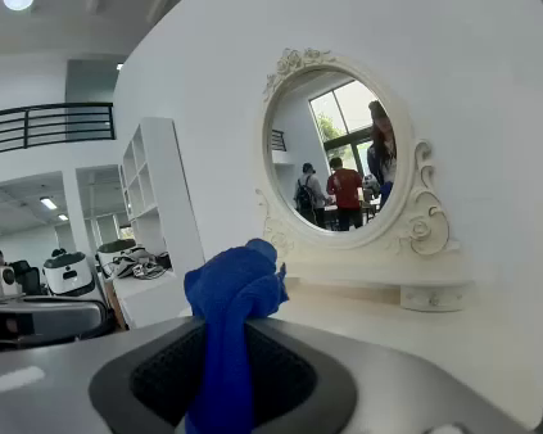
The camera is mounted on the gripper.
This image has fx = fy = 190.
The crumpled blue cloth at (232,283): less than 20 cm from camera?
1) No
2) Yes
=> 2) Yes
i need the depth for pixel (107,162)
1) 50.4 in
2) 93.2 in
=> 2) 93.2 in
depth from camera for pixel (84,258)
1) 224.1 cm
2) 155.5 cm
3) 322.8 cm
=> 2) 155.5 cm
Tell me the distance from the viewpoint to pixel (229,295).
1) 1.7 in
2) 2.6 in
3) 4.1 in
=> 3) 4.1 in
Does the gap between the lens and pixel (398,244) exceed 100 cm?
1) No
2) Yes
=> 1) No
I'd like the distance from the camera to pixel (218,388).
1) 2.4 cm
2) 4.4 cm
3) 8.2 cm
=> 3) 8.2 cm
